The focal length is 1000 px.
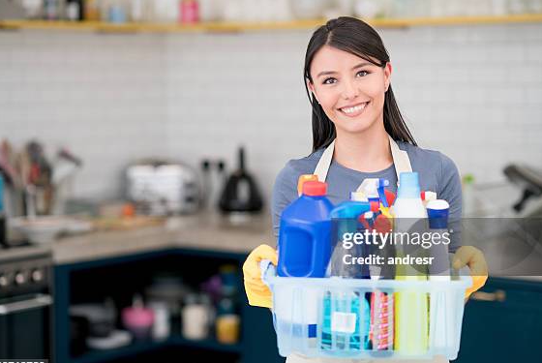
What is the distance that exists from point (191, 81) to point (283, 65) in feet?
2.13

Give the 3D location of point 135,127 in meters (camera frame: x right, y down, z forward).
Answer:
(-0.80, -0.32, 5.97)

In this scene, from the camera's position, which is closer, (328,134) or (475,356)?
(328,134)

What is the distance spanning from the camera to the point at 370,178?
7.17 feet

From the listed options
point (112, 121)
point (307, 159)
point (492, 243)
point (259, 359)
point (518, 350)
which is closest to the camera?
point (307, 159)

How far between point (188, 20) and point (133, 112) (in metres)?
0.67

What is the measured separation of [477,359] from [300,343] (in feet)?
7.78

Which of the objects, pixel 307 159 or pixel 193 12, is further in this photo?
pixel 193 12

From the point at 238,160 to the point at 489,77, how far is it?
150cm

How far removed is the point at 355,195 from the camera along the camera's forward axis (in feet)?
6.76

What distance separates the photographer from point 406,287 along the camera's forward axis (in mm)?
1970

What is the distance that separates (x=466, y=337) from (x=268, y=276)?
2.41 m

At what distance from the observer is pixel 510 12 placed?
4699 millimetres

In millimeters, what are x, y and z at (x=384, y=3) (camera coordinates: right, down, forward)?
(579, -907, 5101)

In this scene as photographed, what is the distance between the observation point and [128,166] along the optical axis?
232 inches

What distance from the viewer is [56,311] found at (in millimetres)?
4573

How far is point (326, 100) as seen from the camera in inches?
83.5

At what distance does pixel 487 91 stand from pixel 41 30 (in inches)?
93.3

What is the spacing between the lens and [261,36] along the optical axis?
18.6 feet

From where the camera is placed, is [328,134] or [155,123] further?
[155,123]

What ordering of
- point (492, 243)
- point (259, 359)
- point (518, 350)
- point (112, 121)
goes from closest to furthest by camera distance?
point (492, 243) → point (518, 350) → point (259, 359) → point (112, 121)

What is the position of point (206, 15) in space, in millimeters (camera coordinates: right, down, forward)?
(-369, -953, 5740)

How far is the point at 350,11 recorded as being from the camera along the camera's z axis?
17.4 feet
